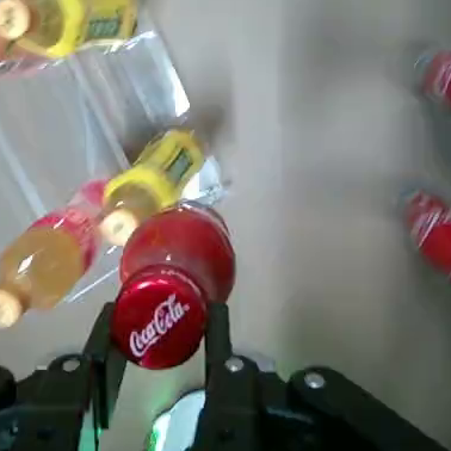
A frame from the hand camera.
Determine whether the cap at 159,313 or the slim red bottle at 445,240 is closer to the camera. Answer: the cap
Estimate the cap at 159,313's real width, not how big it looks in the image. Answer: ~2.8 centimeters
